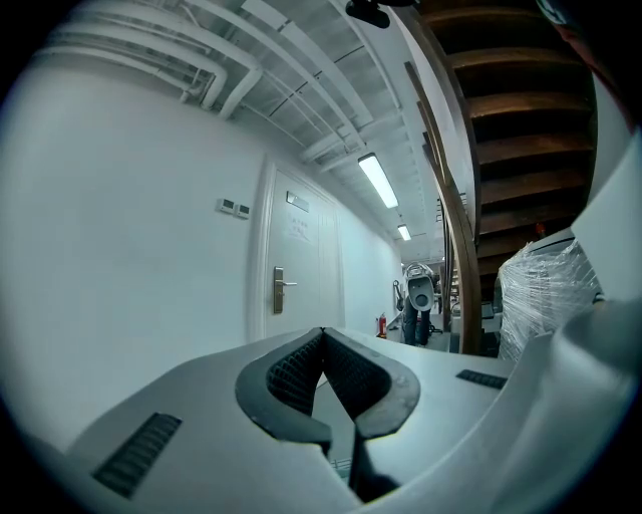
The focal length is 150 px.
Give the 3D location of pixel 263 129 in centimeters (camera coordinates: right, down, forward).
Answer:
(-62.4, -134.7, 126.3)

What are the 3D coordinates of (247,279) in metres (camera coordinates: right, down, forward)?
(-0.534, 0.164, 1.009)

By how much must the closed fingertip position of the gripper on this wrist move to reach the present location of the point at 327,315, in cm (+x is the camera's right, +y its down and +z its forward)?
(4.8, 61.3, 152.8)

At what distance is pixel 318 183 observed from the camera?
6.314ft

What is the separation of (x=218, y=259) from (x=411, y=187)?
10.545 ft

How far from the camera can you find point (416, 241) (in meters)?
4.60

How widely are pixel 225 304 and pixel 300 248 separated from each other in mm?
839

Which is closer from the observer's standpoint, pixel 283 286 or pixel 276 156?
pixel 283 286

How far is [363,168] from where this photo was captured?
1683mm

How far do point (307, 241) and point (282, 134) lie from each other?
134.2cm

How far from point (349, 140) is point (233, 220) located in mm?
1667

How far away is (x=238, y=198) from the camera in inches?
40.20

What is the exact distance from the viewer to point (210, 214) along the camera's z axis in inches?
33.47

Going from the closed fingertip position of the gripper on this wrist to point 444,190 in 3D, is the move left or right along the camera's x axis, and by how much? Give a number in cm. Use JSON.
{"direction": "right", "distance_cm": 121.2}

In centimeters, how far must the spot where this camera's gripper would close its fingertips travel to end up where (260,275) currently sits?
107.6

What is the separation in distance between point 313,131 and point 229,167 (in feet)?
3.73

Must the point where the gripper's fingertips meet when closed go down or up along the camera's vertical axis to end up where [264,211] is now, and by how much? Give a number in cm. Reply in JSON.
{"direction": "up", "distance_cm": 42.6}

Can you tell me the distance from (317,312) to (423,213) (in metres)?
3.74

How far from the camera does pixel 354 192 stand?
2794mm

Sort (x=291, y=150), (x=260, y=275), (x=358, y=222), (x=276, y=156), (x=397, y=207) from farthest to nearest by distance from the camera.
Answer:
1. (x=397, y=207)
2. (x=358, y=222)
3. (x=291, y=150)
4. (x=276, y=156)
5. (x=260, y=275)

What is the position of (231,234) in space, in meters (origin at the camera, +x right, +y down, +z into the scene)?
(-0.634, -0.154, 0.958)

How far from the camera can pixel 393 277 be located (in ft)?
14.95

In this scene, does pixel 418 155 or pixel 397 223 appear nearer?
pixel 418 155

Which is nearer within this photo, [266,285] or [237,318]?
[237,318]

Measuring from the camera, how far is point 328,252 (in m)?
1.85

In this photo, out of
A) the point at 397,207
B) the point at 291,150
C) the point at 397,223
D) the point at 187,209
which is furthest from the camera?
the point at 397,223

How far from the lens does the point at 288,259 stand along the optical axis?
133.5 cm
